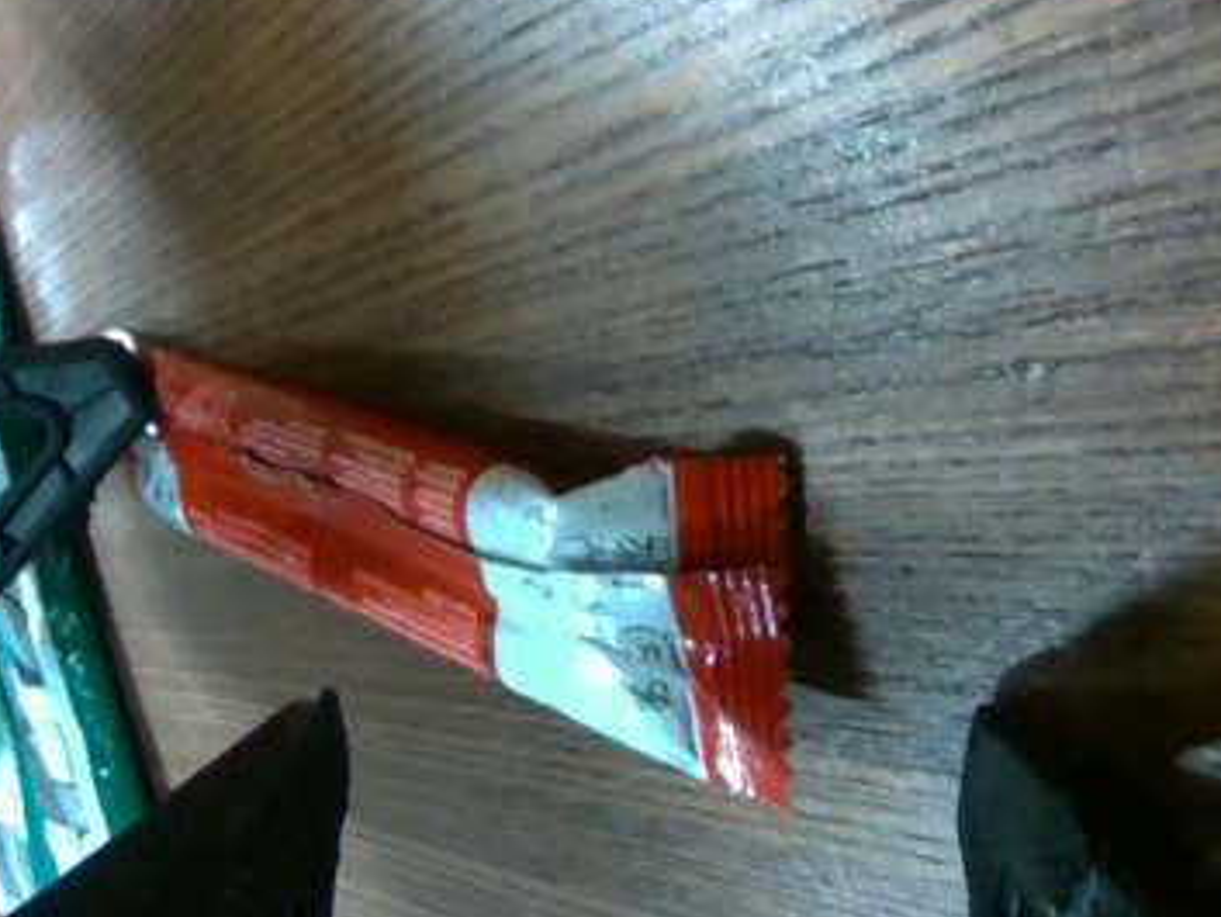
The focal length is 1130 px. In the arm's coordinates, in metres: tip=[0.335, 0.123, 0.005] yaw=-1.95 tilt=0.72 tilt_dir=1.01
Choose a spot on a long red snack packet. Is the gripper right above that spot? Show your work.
Long red snack packet: at (648, 648)
Going straight down, the gripper lands at: (746, 690)
Gap right in the image ≈ -0.009 m
Gap up in the image ≈ 0.002 m
Image right, in the arm's axes = (cos(yaw), sin(yaw)) = (cos(-1.95), sin(-1.95)) = (-0.370, -0.929)
Image up, in the arm's axes = (-sin(yaw), cos(yaw)) = (0.929, -0.370)
Move = gap right * image right + gap up * image up = -0.009 * (-0.370, -0.929) + 0.002 * (0.929, -0.370) = (0.005, 0.008) m
Goal = tip + move = (0.335, 0.123) + (0.005, 0.008) = (0.340, 0.131) m
Length of the move = sqrt(0.005^2 + 0.008^2) = 0.009 m
Lined up (within 0.02 m)? 0.009 < 0.02, so yes
